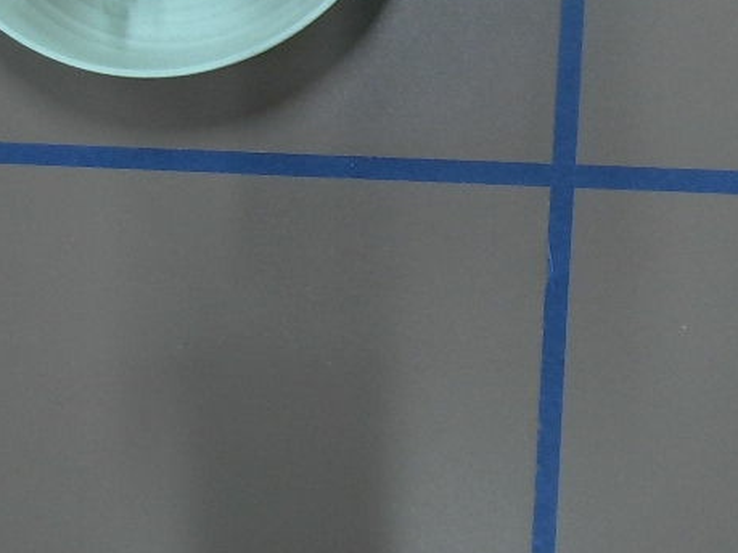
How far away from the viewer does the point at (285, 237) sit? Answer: 33.7 centimetres.
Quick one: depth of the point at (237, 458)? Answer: 33.8 centimetres.
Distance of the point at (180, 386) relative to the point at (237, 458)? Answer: 4.2 centimetres.
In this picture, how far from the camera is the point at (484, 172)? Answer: 33.2 centimetres.
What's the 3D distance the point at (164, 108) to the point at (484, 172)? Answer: 15.0 centimetres.
